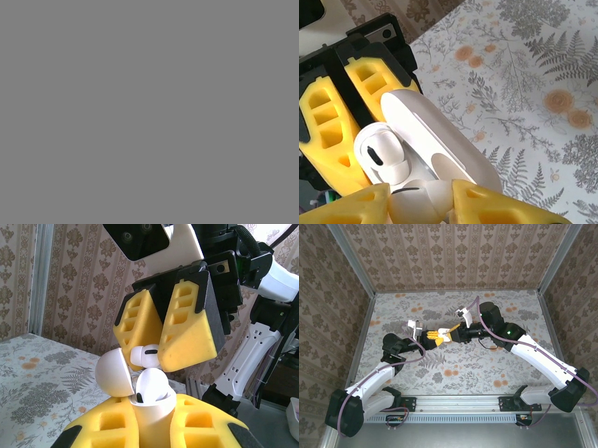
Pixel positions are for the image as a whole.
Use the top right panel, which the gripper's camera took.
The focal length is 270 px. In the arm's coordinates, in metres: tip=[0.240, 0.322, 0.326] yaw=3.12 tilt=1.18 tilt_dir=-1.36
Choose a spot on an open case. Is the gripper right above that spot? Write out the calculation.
Open case: at (435, 135)
Spot straight below the gripper: (420, 195)
Offset right in the picture ≈ 0.012 m
Offset up in the picture ≈ 0.016 m
Picture right, in the arm's axes = (cos(yaw), sin(yaw)) = (cos(3.12), sin(3.12)) = (-1.000, 0.022)
Picture up, in the arm's axes = (-sin(yaw), cos(yaw)) = (-0.022, -1.000)
Move = offset right * picture right + offset up * picture up = 0.012 * (-1.000, 0.022) + 0.016 * (-0.022, -1.000) = (-0.012, -0.016) m
Target = tip + move = (0.240, 0.322) + (-0.012, -0.016) = (0.228, 0.306) m
Distance to move = sqrt((-0.012)^2 + (-0.016)^2) = 0.02000 m
Lined up (within 0.02 m)? 0.02000 >= 0.02, so no
